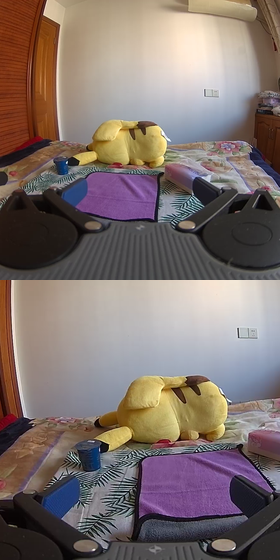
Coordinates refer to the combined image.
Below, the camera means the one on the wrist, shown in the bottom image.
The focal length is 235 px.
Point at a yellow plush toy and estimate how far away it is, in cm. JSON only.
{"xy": [173, 413], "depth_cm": 74.3}
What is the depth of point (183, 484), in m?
0.468
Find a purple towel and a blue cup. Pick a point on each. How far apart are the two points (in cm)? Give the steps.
Purple towel: pixel (195, 482), depth ≈ 47.5 cm
Blue cup: pixel (89, 455), depth ≈ 53.5 cm
Gap across the image ≈ 24.5 cm
Depth gap = 53.5 - 47.5 = 6.0 cm
Distance = √(gap across the image² + depth gap²) = √(24.5² + 6.0²) = 25.2 cm
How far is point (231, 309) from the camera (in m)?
1.548
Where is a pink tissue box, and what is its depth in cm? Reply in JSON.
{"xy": [277, 446], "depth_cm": 52.6}
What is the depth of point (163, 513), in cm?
37.7
